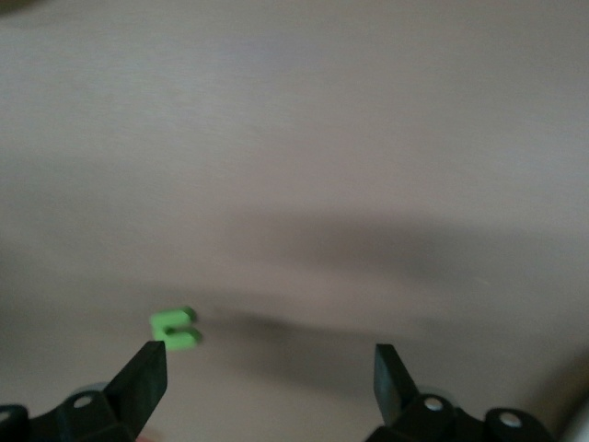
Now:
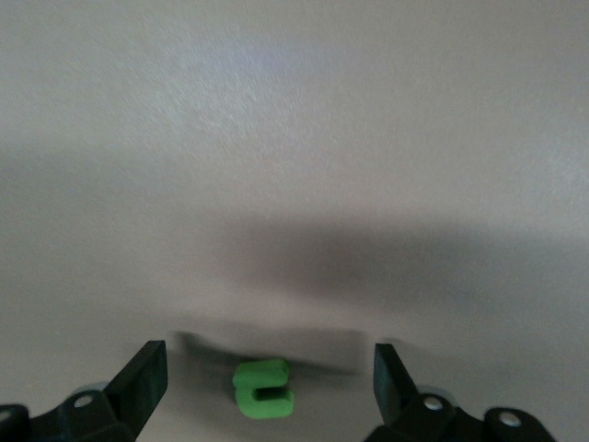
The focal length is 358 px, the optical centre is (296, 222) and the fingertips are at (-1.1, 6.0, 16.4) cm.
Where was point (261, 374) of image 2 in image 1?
[170, 316]
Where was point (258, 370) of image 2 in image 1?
[168, 313]
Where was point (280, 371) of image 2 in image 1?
[185, 316]
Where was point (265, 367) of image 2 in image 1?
[173, 312]
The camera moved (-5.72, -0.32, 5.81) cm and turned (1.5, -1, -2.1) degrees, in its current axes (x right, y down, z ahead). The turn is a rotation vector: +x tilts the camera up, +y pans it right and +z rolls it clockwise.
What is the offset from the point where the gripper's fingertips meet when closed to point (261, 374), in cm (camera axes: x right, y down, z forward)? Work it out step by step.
In image 1: (170, 316)
Lens distortion: small
Corrected for the turn = (170, 316) rotated by (-1.5, 1, 2.1) degrees = (173, 321)
Disparity in x = 173 − 261 = -88 px
Pixels from centre = 173 − 296 = -123 px
Depth = (focal length × move right − pixels from centre × move ahead) / disparity = (358 × (-5.72) − (-123) × 5.81) / (-88) = (-2047.76 − (-714.63)) / (-88) = -1333.13 / (-88) = 15.1 cm
Right of the camera = (x − centre x) × depth / focal length = (261 − 296) × 15.1 / 358 = -1.5 cm
Down from the camera = (y − centre y) × depth / focal length = (374 − 222) × 15.1 / 358 = 6.4 cm
From the fingertips = (right, down, depth) − fingertips = (-1.5, 6.4, 15.1) − (-1.1, 6.0, 16.4) = (-0.4, 0.4, -1.3) cm
Would closing now pinch that exact spot? yes
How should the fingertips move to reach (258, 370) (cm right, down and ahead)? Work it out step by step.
In image 1: (168, 313)
Lens distortion: small
Corrected for the turn = (168, 313) rotated by (-1.5, 1, 2.1) degrees = (171, 318)
Disparity in x = 171 − 258 = -87 px
Pixels from centre = 171 − 296 = -125 px
Depth = (focal length × move right − pixels from centre × move ahead) / disparity = (358 × (-5.72) − (-125) × 5.81) / (-87) = (-2047.76 − (-726.25)) / (-87) = -1321.51 / (-87) = 15.2 cm
Right of the camera = (x − centre x) × depth / focal length = (258 − 296) × 15.2 / 358 = -1.6 cm
Down from the camera = (y − centre y) × depth / focal length = (370 − 222) × 15.2 / 358 = 6.3 cm
From the fingertips = (right, down, depth) − fingertips = (-1.6, 6.3, 15.2) − (-1.1, 6.0, 16.4) = (-0.5, 0.3, -1.2) cm
Would closing now pinch that exact spot? yes
